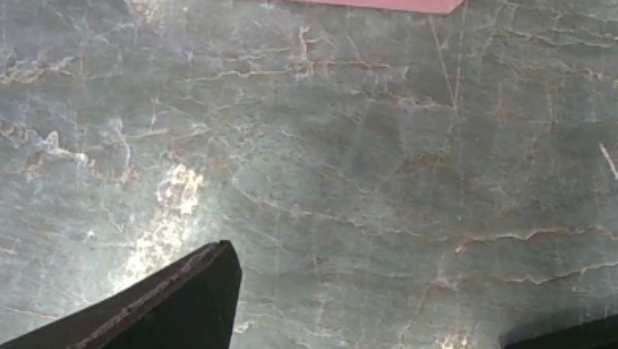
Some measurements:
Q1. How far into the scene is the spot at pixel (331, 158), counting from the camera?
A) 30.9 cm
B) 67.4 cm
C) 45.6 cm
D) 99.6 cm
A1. A

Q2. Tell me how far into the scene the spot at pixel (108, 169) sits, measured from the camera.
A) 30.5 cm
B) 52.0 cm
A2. A

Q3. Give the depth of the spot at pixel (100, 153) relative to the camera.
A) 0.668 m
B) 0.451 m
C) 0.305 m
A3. C

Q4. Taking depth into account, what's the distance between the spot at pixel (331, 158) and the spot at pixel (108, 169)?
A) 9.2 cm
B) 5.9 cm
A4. A

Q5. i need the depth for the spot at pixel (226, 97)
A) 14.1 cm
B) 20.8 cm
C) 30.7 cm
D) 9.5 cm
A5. C

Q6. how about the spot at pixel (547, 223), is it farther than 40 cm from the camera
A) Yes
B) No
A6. B

